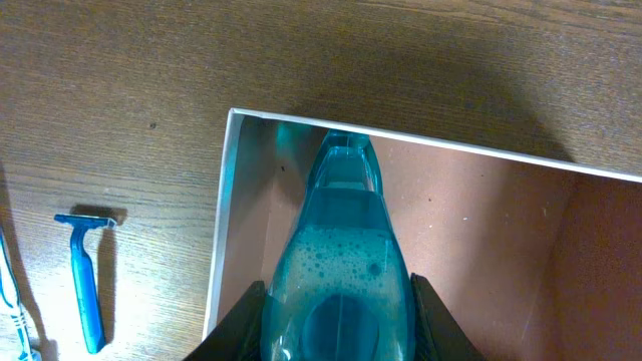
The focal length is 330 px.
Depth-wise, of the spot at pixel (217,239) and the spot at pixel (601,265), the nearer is the spot at pixel (217,239).
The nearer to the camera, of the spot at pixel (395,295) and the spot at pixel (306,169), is the spot at pixel (395,295).
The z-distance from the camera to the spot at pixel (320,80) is 21.2 centimetres.
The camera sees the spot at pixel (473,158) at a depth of 20.7 centimetres.
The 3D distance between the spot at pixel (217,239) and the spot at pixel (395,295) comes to 8.8 centimetres.
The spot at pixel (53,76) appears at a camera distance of 23.1 centimetres.
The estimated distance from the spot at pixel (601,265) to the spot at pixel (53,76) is 36.4 centimetres.
